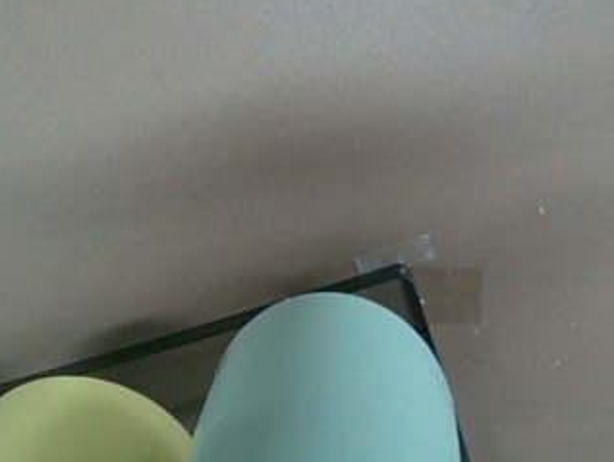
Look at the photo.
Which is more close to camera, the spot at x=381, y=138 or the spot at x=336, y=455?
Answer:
spot at x=336, y=455
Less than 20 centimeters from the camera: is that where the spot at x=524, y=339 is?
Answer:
No
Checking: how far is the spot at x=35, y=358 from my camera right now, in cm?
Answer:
30.6
